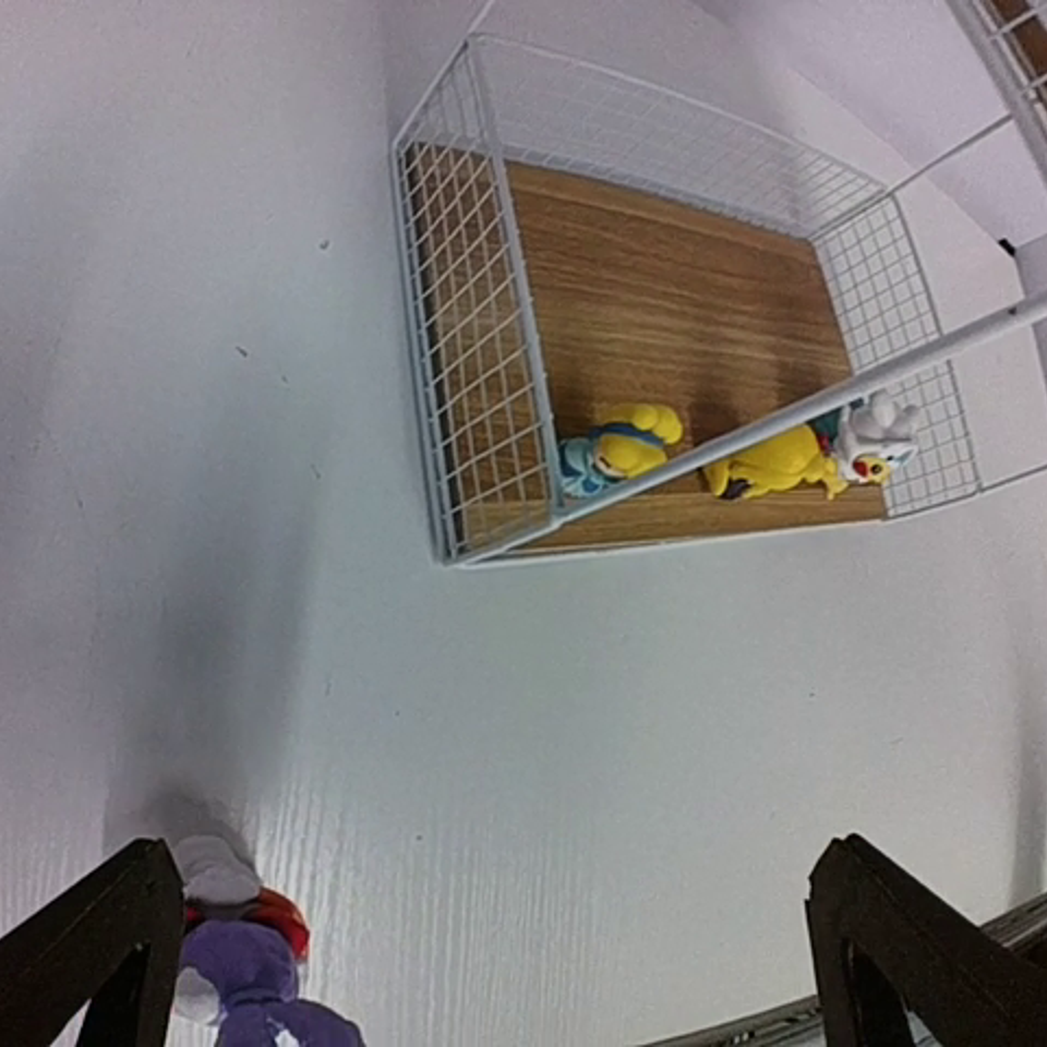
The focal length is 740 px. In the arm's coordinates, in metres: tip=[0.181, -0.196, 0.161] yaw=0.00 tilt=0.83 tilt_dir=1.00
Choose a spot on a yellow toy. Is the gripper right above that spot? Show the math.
Yellow toy: pixel (633, 437)
Where the gripper would land: (254, 762)
Gap right in the picture ≈ 0.117 m
Gap up in the picture ≈ 0.115 m
Picture right, in the arm's axes = (cos(yaw), sin(yaw)) = (cos(0.00), sin(0.00)) = (1.000, 0.000)
Picture up, in the arm's axes = (-sin(yaw), cos(yaw)) = (0.000, 1.000)
Move = gap right × picture right + gap up × picture up = 0.117 × (1.000, 0.000) + 0.115 × (0.000, 1.000) = (0.117, 0.115) m
Goal = tip + move = (0.181, -0.196) + (0.117, 0.115) = (0.298, -0.081) m
Distance to move = √(0.117² + 0.115²) = 0.164 m
Lined up (within 0.02 m)? 0.164 ≥ 0.02, so no
